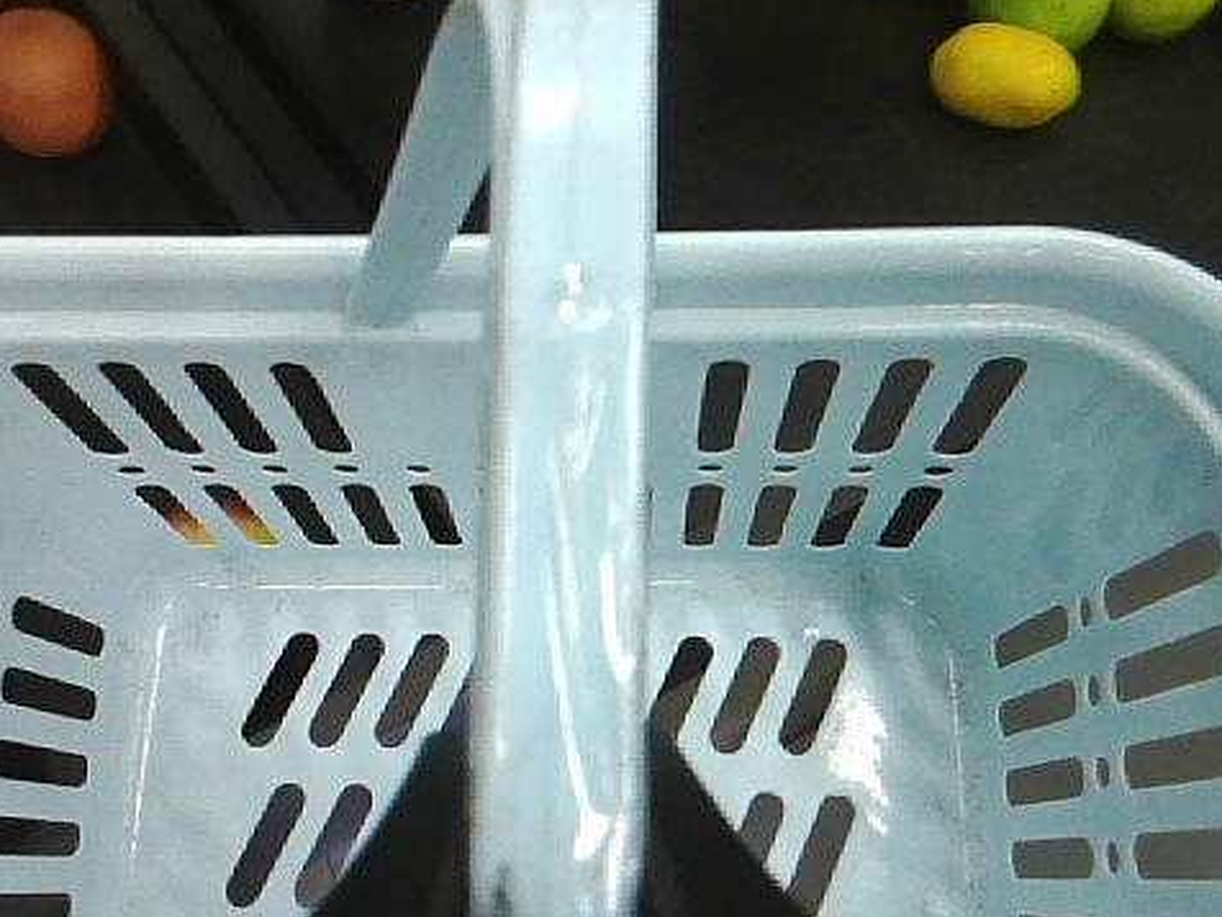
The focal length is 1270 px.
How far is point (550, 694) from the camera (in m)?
0.09
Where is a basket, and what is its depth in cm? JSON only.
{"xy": [971, 535], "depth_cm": 29.1}
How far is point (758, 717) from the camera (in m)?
0.33
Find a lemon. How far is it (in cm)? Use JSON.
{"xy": [1005, 75], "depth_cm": 71.0}
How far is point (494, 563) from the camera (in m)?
0.10
